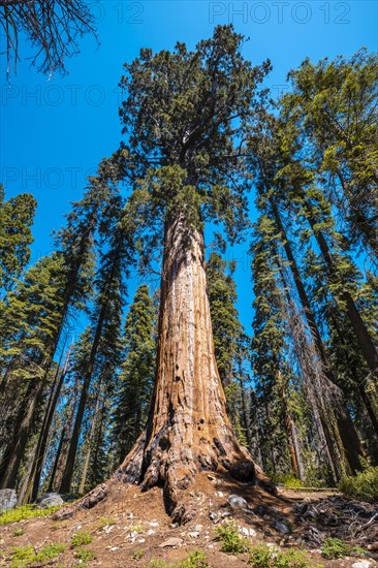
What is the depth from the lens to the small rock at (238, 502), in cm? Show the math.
Edge pixels: (227, 502), (247, 502)
Real span parallel to the image plane ≈ 25.8 cm
Apparent span = 247 − 227 = 20 px
Focal length ≈ 290 px
Distance from the camera = focal length × real span ÷ apparent span = 290 × 25.8 ÷ 20 = 374.1 cm
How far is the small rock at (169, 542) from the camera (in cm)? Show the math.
Edge pixels: (159, 544), (182, 543)
Real span parallel to the image plane ≈ 24.6 cm
Apparent span = √((182 − 159)² + (544 − 543)²) = 23 px
Distance from the camera = focal length × real span ÷ apparent span = 290 × 24.6 ÷ 23 = 310.2 cm
